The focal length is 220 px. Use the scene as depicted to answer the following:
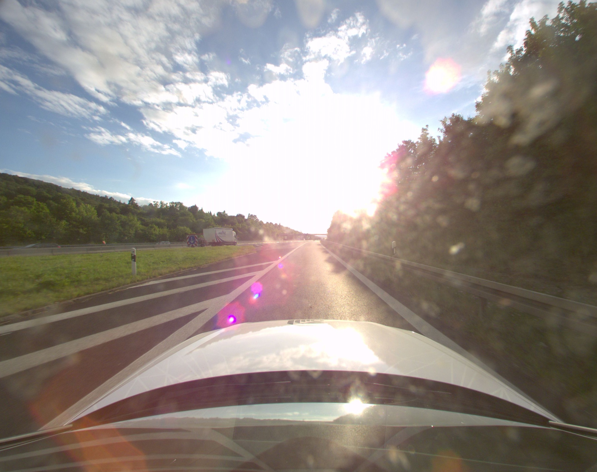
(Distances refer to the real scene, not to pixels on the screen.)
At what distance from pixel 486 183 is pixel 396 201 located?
22.0 feet

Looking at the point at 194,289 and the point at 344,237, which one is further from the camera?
the point at 344,237

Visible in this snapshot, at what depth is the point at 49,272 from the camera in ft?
24.8

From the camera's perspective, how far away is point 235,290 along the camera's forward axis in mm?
6211

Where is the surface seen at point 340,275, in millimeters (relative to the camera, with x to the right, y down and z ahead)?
(1478, 1540, 8638)

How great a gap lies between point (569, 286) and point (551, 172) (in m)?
3.63

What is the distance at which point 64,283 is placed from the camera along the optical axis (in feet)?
20.2

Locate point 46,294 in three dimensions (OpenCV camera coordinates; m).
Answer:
(-6.22, 1.42, 5.42)

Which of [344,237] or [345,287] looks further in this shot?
[344,237]

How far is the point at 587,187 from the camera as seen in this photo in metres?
5.78

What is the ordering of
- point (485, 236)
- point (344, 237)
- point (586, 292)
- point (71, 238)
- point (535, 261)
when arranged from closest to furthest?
point (586, 292) < point (535, 261) < point (485, 236) < point (344, 237) < point (71, 238)

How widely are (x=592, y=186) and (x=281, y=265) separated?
11.0 metres

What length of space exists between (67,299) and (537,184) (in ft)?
44.9

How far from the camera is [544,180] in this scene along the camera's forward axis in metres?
7.45

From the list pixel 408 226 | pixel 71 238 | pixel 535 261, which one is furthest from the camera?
pixel 71 238

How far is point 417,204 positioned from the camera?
15.1 meters

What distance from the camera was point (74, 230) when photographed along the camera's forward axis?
57.6m

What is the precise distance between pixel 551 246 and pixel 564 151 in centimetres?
263

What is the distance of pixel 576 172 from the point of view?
6.34 meters

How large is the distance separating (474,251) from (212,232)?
42028 mm

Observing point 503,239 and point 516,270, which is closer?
point 516,270

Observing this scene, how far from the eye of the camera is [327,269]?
10344 mm

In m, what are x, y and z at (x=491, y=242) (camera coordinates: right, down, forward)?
(6.92, 0.28, 8.19)
